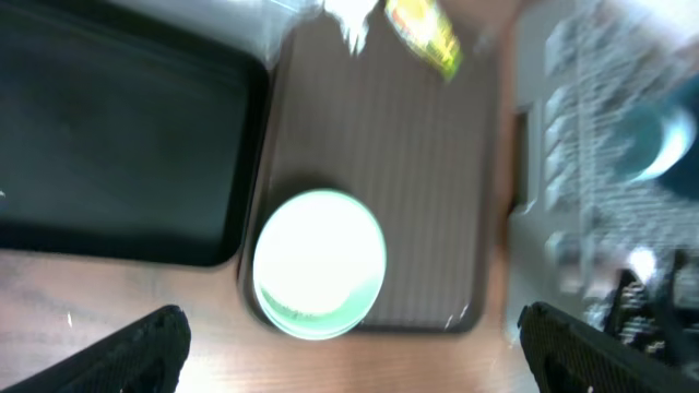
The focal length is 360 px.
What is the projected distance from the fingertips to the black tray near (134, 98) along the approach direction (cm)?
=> 22.2 cm
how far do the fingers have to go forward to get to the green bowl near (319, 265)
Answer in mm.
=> 202 mm
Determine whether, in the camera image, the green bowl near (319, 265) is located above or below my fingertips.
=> above
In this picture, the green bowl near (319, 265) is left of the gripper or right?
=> left
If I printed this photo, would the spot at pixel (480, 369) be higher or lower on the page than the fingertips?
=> lower
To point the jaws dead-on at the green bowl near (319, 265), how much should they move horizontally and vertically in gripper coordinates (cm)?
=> left by 3.1 cm, down by 13.5 cm
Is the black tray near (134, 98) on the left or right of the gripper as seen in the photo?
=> left
